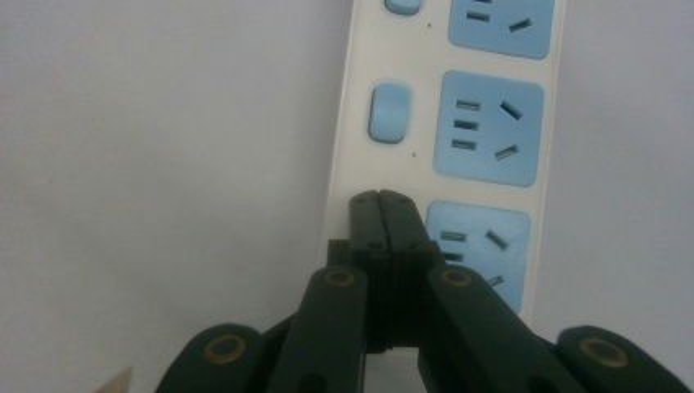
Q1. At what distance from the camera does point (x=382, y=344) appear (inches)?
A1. Point (x=382, y=344) lies at roughly 3in from the camera.

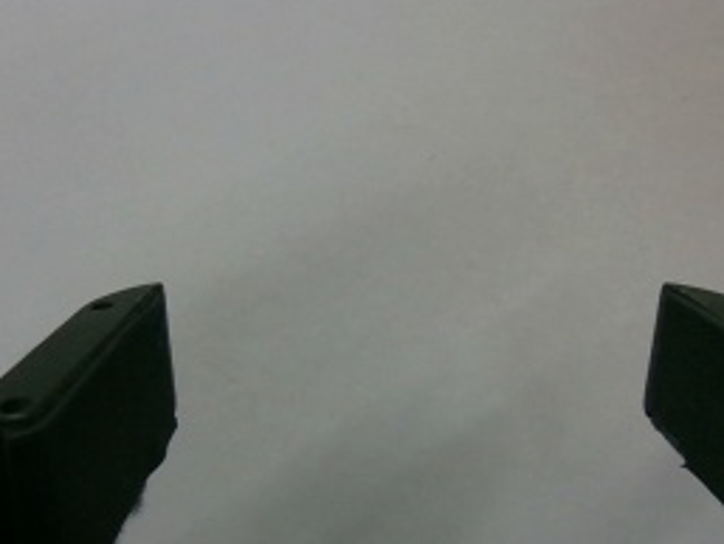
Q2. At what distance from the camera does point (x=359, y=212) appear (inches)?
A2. Point (x=359, y=212) lies at roughly 7in from the camera.

